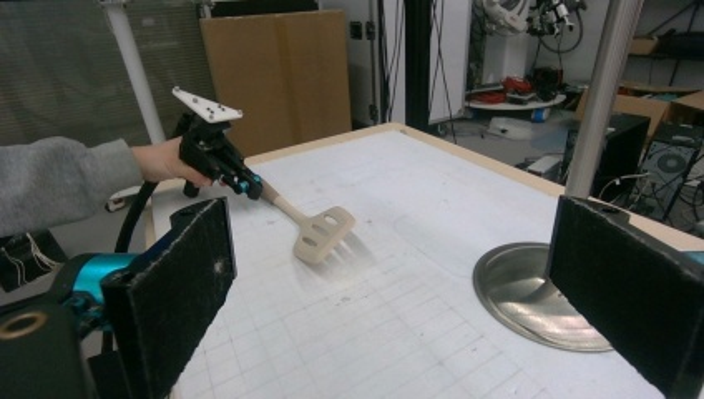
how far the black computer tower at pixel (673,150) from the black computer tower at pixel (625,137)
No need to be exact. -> 18 cm
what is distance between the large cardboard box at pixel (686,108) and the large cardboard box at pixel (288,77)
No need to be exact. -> 234 cm
